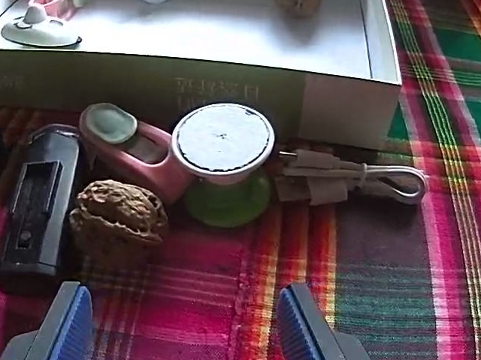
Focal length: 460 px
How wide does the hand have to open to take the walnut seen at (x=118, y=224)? Around 3.0 centimeters, I'd say.
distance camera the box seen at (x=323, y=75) Roughly 16.2 centimeters.
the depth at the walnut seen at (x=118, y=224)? I'd estimate 14.1 centimeters.
